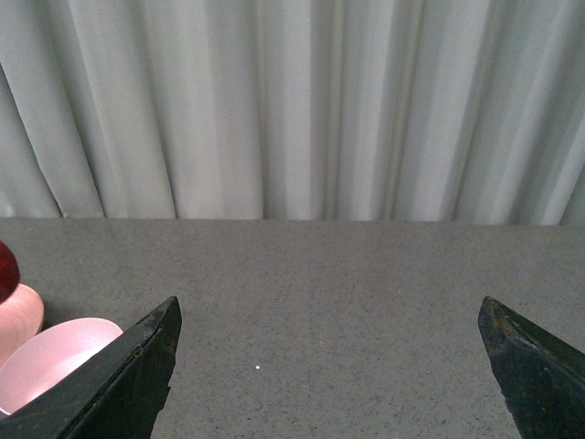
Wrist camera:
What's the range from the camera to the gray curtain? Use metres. 0.62
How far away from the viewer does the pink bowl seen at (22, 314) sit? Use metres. 0.49
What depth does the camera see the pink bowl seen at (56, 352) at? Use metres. 0.41
